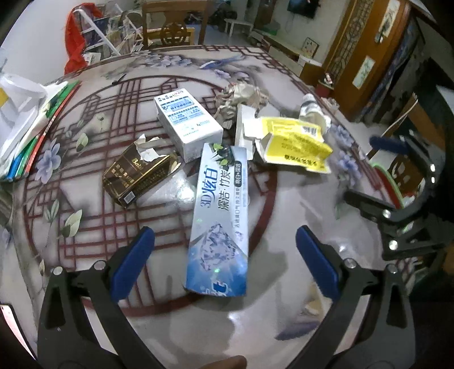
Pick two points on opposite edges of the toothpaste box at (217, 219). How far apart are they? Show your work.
Physical span ≈ 4.7 cm
Edges: (192, 217), (247, 223)
Apparent span = √((247 − 192)² + (223 − 217)²) = 55 px
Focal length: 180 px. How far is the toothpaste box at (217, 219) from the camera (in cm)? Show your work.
Distance from the camera = focal length × physical span ÷ apparent span = 180 × 4.7 ÷ 55 = 15.4 cm
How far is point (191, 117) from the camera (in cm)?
20.3
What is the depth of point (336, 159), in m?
0.264
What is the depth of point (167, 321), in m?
0.117
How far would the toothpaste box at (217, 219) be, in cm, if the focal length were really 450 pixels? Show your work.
Distance from the camera = focal length × physical span ÷ apparent span = 450 × 4.7 ÷ 55 = 38.5 cm
